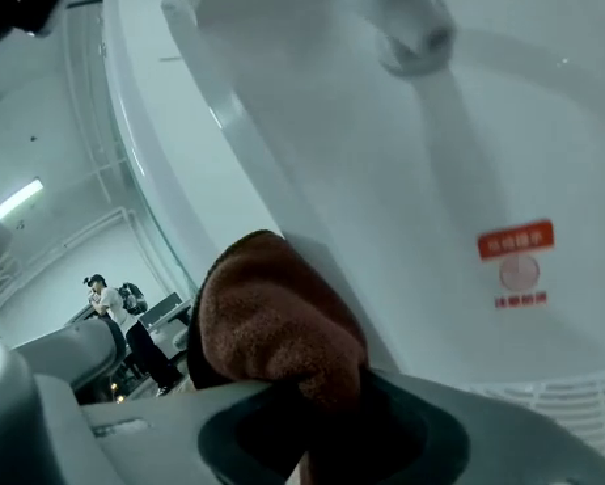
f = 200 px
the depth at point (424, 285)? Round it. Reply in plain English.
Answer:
The z-distance from the camera to point (424, 285) is 4 in.
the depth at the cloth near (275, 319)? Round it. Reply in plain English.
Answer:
The z-distance from the camera to the cloth near (275, 319) is 3 in.
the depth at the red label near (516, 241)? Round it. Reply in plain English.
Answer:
The z-distance from the camera to the red label near (516, 241) is 2 in.
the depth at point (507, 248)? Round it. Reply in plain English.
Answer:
The z-distance from the camera to point (507, 248) is 2 in.
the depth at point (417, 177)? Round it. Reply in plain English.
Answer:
The z-distance from the camera to point (417, 177) is 3 in.
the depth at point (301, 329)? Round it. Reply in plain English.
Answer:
The z-distance from the camera to point (301, 329) is 3 in.
